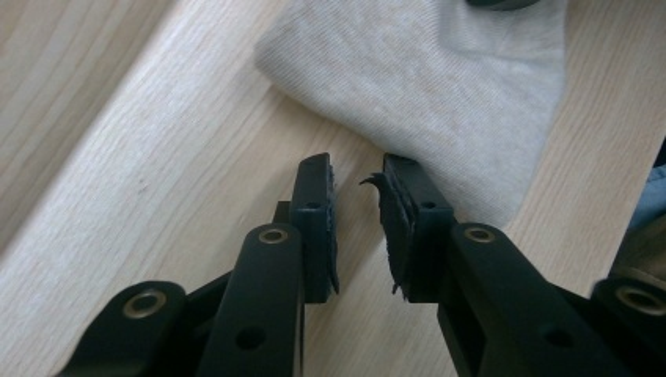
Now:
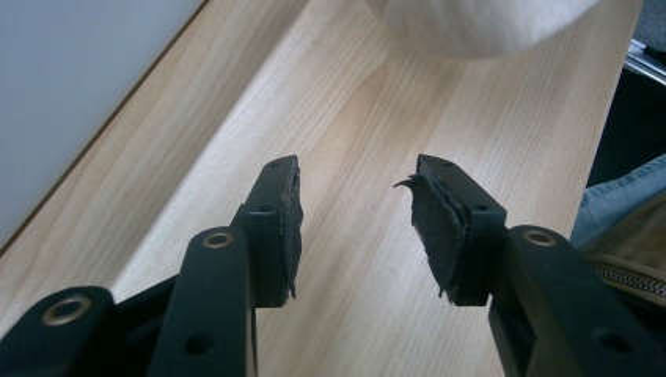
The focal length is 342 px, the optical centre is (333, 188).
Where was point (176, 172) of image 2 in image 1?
[37, 178]
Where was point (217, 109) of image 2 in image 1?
[102, 75]
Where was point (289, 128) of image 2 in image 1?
[217, 109]
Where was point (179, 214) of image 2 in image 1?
[44, 245]
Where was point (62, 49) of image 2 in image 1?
out of view
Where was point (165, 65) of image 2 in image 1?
out of view
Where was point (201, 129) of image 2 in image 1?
[77, 109]
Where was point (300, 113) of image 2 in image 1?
[235, 86]
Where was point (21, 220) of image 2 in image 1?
out of view
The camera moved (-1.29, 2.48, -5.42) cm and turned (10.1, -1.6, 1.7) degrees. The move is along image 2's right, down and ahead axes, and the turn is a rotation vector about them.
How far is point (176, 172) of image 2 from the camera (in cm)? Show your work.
Match in image 1: (37, 178)
Lens distortion: small
Corrected for the turn = (37, 178) rotated by (-10.1, 1.6, -1.7) degrees = (50, 247)
Disparity in x = 50 - 176 = -126 px
Pixels from centre = 50 - 333 = -283 px
Depth = (focal length * move right - pixels from centre * move ahead) / disparity = (342 * (-1.29) - (-283) * (-5.42)) / (-126) = (-441.18 - 1533.86) / (-126) = -1975.04 / (-126) = 15.7 cm
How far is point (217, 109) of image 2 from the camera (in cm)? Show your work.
Match in image 1: (102, 75)
Lens distortion: small
Corrected for the turn = (102, 75) rotated by (-10.1, 1.6, -1.7) degrees = (122, 146)
Disparity in x = 122 - 217 = -95 px
Pixels from centre = 122 - 333 = -211 px
Depth = (focal length * move right - pixels from centre * move ahead) / disparity = (342 * (-1.29) - (-211) * (-5.42)) / (-95) = (-441.18 - 1143.62) / (-95) = -1584.8 / (-95) = 16.7 cm
